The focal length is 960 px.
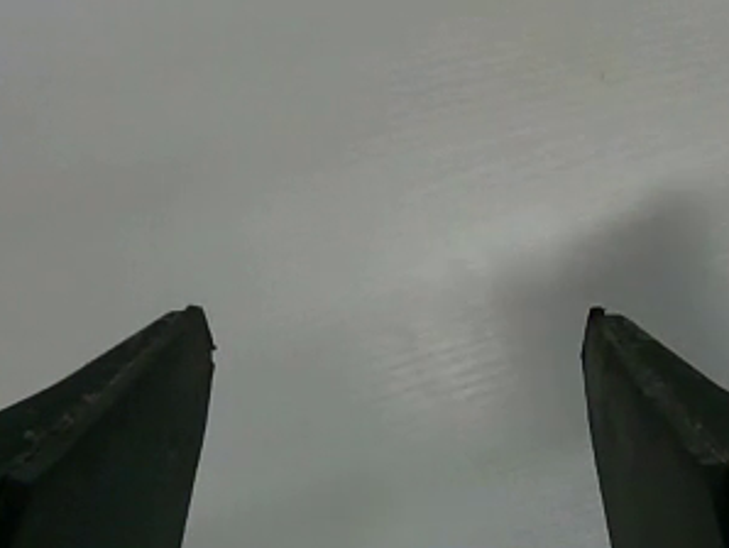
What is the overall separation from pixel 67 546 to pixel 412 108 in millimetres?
300

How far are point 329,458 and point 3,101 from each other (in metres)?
0.18

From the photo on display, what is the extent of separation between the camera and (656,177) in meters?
0.38

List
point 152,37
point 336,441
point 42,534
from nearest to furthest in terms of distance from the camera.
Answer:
point 42,534 < point 336,441 < point 152,37

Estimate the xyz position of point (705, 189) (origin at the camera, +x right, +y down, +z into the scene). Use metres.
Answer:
(0.139, -0.034, 0.380)

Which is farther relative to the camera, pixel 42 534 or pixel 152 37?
pixel 152 37

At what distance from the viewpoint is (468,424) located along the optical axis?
0.36m

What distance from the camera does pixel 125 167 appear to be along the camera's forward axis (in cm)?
36.9

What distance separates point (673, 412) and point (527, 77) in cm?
30.2

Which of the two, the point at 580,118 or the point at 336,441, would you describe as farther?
the point at 580,118

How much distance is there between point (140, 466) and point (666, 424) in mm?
62

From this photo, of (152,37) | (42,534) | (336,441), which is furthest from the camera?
(152,37)

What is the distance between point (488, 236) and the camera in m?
0.37

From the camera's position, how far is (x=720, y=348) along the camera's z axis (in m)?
0.37

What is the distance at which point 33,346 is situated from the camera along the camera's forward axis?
35.6 centimetres

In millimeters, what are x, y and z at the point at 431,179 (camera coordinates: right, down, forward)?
(27, -37, 374)

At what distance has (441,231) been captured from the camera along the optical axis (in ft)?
1.22

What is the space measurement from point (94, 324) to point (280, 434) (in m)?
0.08

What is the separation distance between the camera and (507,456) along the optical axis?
0.36m

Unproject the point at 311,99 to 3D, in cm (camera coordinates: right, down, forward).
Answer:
(-2.0, -6.9, 37.8)

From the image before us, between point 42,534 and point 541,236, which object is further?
point 541,236

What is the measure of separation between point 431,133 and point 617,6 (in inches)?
3.91

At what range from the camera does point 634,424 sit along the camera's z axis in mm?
115
